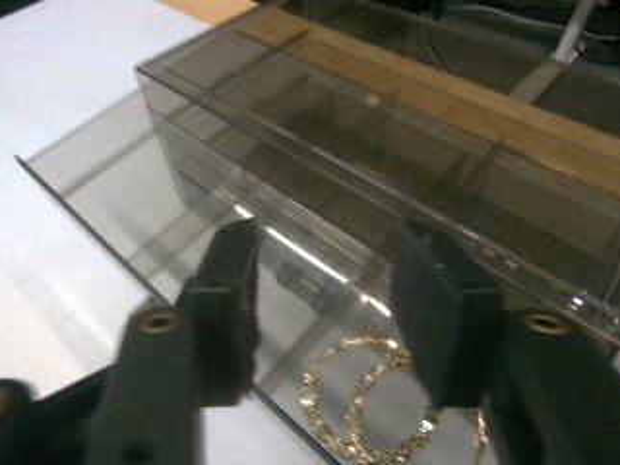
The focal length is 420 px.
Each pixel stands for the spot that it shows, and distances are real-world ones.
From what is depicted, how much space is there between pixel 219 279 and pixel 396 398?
0.538 feet

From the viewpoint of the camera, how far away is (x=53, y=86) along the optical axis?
38.3 cm

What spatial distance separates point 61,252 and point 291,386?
6.86 inches

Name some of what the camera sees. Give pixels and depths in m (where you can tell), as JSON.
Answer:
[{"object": "drawer", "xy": [194, 241], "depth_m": 0.271}, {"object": "box", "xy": [417, 165]}]

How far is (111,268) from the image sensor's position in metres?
0.258

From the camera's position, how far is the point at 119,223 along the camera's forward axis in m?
0.280

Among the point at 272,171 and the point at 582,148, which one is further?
the point at 582,148

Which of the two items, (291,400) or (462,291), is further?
(291,400)

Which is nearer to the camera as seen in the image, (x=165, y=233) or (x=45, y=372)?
(x=45, y=372)

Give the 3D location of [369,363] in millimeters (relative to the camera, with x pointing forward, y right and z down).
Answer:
(222, 30, 68)

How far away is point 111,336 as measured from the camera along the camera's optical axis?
231 mm

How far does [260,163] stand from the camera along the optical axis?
0.185 meters

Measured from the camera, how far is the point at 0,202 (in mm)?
293

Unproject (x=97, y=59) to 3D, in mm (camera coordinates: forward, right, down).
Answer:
(412, -215, -176)

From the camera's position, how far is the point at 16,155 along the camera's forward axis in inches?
12.73

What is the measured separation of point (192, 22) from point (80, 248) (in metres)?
0.307

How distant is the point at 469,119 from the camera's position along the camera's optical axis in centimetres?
25.6

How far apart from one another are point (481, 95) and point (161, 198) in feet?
0.707
